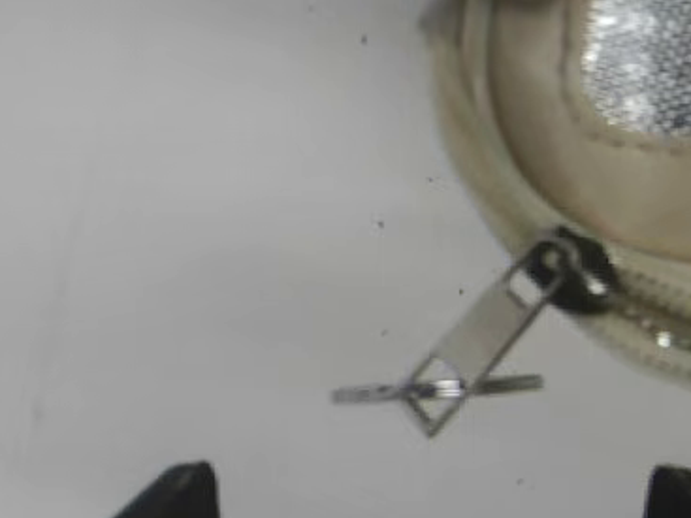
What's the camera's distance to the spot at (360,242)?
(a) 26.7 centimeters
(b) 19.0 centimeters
a
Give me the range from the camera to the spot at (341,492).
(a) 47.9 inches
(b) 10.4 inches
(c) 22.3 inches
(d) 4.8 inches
b
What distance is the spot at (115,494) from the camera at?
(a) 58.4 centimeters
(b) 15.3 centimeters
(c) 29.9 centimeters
c
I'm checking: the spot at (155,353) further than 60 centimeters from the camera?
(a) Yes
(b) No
b
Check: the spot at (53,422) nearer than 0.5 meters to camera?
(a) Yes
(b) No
a
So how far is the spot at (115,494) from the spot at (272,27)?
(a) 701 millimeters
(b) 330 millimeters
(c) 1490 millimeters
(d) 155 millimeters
d
